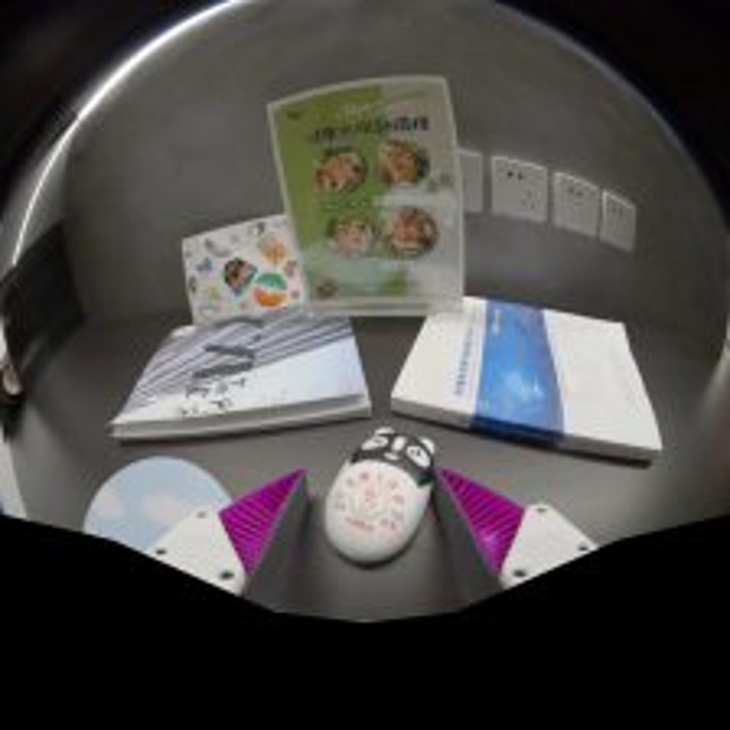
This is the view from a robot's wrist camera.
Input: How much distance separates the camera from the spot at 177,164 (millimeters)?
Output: 318 millimetres
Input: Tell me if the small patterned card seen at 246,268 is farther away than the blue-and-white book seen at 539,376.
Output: yes
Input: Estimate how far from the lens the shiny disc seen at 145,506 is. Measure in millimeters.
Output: 170 millimetres
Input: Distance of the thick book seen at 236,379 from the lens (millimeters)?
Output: 289 millimetres
